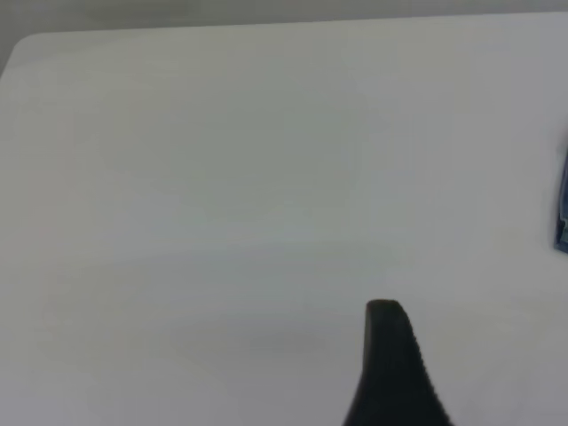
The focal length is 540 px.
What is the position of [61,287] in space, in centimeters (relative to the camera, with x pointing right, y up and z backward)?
(-20.3, -6.0, -48.7)

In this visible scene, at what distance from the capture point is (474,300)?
47.0 cm

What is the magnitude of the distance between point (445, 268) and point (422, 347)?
81 millimetres

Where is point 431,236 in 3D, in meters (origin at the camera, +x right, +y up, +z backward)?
(0.133, -0.016, -0.510)

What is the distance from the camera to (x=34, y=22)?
28.86 inches

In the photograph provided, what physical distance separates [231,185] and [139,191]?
0.092m

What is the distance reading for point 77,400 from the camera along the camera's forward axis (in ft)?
1.400

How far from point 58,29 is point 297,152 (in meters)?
0.402

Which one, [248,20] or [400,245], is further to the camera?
[248,20]

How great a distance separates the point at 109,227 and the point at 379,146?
0.939 feet

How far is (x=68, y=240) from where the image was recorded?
1.697 feet

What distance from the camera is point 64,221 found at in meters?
0.531

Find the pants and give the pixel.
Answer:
(563, 203)

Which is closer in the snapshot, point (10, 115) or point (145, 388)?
point (145, 388)

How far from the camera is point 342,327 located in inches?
18.00

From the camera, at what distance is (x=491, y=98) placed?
0.616m

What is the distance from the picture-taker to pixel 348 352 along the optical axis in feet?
1.458

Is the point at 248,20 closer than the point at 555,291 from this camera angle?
No
